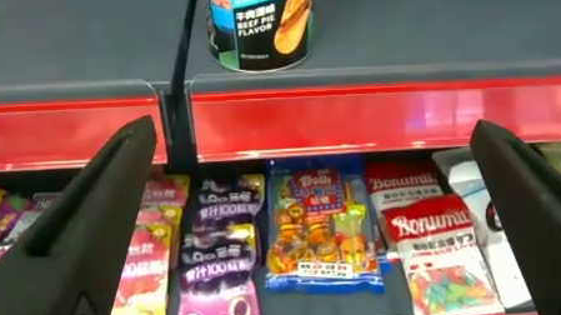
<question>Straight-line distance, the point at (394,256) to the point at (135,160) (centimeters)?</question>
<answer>Approx. 54.3 cm.</answer>
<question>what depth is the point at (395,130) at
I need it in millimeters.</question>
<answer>Approx. 242 mm.</answer>
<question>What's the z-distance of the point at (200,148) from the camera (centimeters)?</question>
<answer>Approx. 24.0 cm.</answer>
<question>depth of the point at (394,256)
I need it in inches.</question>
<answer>Approx. 23.4 in.</answer>
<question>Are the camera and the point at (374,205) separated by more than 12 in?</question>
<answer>Yes.</answer>
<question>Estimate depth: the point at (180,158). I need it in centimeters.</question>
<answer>Approx. 25.2 cm.</answer>
